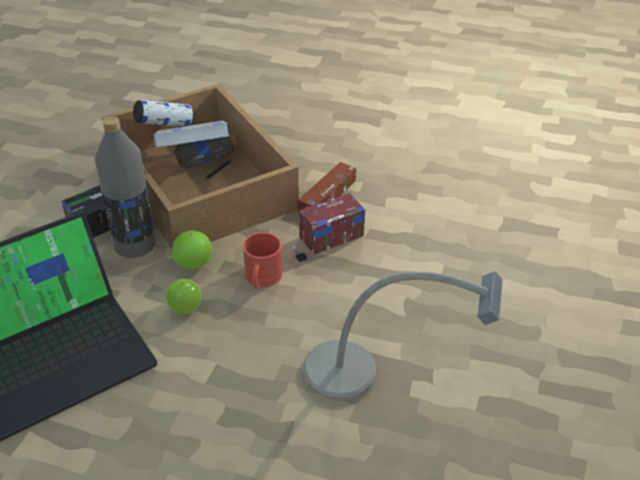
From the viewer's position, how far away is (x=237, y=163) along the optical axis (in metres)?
1.888

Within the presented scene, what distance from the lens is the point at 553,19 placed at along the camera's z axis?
2491 millimetres

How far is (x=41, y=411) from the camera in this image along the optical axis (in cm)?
133.4

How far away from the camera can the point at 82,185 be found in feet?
5.974

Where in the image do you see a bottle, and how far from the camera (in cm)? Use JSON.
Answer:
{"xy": [124, 192], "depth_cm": 152.5}

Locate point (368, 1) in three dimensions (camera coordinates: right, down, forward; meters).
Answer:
(0.160, -0.786, 2.572)

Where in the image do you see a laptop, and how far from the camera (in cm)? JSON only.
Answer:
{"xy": [59, 325], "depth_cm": 147.9}

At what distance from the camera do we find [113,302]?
152.6 centimetres

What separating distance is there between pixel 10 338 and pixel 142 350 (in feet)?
0.817

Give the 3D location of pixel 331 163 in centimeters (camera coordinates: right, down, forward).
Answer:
(2.8, -18.6, 189.8)

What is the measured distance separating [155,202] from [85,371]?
0.405 metres

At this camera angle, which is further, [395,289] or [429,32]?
[429,32]

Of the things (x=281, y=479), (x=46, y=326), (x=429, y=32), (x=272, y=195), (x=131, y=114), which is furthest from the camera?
(x=429, y=32)

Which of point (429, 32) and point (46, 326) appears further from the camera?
point (429, 32)

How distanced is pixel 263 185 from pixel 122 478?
2.213ft

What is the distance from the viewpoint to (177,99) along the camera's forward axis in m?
1.887

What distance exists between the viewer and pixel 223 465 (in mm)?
1274

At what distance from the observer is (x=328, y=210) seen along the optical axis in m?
1.644

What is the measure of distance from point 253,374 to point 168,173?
25.30 inches
